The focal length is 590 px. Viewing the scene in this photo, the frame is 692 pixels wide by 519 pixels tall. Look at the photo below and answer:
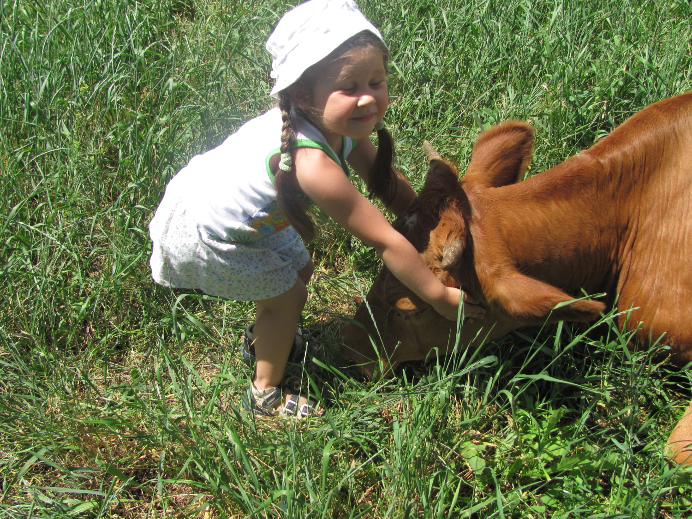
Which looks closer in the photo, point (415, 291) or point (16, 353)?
point (415, 291)

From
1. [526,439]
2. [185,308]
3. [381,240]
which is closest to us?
[381,240]

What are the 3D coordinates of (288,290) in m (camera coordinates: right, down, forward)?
(-0.28, 0.16, 2.89)

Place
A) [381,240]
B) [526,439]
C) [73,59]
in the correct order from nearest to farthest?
[381,240] < [526,439] < [73,59]

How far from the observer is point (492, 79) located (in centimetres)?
458

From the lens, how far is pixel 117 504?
279 centimetres

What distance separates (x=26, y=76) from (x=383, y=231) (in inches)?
128

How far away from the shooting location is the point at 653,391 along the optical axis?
3053 mm

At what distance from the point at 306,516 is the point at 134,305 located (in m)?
1.86

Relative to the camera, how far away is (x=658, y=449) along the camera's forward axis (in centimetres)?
279

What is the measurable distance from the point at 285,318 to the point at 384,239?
2.65ft

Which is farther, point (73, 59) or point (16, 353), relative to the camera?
point (73, 59)

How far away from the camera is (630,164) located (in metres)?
2.85

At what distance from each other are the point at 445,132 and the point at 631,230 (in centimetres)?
189

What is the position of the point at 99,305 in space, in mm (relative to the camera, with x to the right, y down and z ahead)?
(-1509, 280, 3588)

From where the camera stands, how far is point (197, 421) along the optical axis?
264 centimetres

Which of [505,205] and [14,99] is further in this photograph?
[14,99]

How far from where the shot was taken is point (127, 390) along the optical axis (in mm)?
3115

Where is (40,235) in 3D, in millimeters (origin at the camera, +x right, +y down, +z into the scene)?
(-1970, -155, 3777)

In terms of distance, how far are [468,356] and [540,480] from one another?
73 centimetres

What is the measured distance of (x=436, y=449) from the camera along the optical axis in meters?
2.64

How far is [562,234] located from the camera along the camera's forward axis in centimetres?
273

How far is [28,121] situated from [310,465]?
3.17m
